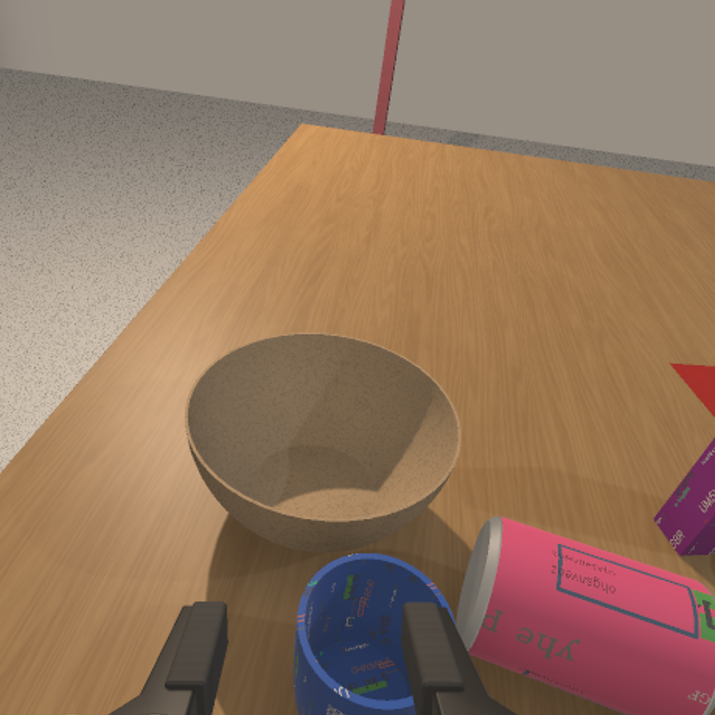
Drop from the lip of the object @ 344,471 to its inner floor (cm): 8 cm
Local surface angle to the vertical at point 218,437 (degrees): 28 degrees
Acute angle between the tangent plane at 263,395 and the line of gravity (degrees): 27 degrees
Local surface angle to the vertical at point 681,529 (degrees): 0 degrees
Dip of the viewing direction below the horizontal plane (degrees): 35 degrees
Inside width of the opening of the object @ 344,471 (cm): 16 cm
